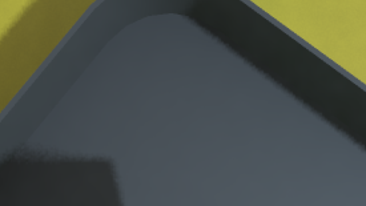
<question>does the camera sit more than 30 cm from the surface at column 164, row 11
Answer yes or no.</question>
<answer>No</answer>
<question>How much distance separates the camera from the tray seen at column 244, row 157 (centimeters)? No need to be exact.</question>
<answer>About 19 cm</answer>
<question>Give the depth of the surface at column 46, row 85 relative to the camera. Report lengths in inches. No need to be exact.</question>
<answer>About 6 in</answer>
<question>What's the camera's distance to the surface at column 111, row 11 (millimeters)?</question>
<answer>About 170 mm</answer>
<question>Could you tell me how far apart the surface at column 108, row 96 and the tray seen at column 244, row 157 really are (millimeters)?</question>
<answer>About 64 mm</answer>
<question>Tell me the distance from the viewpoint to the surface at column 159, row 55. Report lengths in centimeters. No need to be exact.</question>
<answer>About 19 cm</answer>
